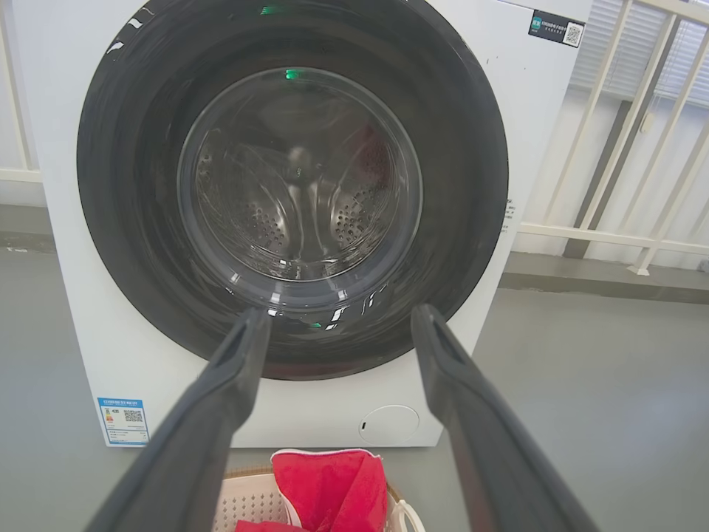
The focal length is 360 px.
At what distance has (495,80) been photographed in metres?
0.387

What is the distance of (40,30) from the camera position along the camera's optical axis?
0.299 meters

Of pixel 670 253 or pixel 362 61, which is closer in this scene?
pixel 362 61

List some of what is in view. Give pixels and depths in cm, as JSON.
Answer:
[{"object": "steel drum", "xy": [299, 214], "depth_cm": 45.9}]

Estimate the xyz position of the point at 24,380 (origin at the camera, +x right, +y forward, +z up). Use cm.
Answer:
(-63.8, 64.9, -22.2)

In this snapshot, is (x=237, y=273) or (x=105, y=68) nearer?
(x=105, y=68)

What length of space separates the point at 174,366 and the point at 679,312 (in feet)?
5.344

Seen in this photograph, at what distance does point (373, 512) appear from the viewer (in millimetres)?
406

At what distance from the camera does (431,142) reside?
385mm

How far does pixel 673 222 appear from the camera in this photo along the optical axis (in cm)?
144.5

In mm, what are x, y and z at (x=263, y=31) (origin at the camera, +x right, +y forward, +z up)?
(-82, 313, 213)

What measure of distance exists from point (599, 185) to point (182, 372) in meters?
1.583

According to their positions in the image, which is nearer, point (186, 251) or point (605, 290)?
point (186, 251)

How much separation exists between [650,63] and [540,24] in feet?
3.920

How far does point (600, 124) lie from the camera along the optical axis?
1.350 metres

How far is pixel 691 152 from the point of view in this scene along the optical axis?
129.4 cm

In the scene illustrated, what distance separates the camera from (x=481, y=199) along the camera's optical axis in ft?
1.326

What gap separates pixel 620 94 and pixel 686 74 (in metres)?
0.208
